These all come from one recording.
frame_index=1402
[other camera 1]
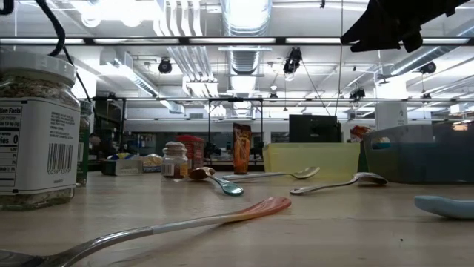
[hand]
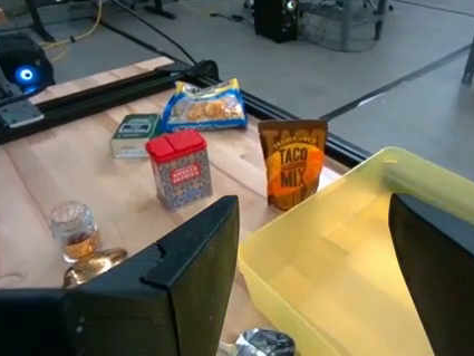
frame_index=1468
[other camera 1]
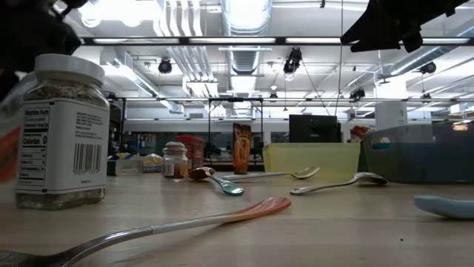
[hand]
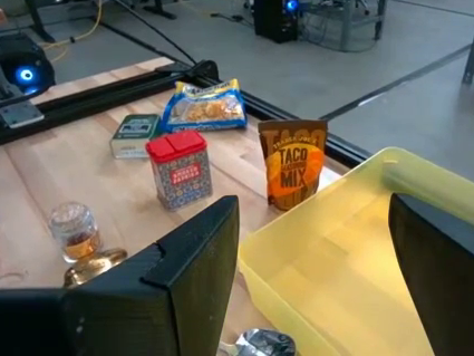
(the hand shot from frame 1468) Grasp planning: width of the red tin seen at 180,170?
6.6 cm
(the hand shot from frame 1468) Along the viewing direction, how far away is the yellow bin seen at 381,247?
41.1 cm
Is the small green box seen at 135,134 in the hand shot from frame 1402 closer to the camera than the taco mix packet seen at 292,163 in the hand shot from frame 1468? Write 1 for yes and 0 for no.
0
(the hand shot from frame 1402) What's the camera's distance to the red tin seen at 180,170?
43.0 cm
